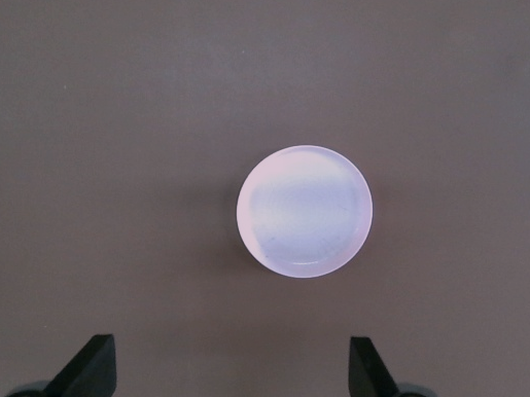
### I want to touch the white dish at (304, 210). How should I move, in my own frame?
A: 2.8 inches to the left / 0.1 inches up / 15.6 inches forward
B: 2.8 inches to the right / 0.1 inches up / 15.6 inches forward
B

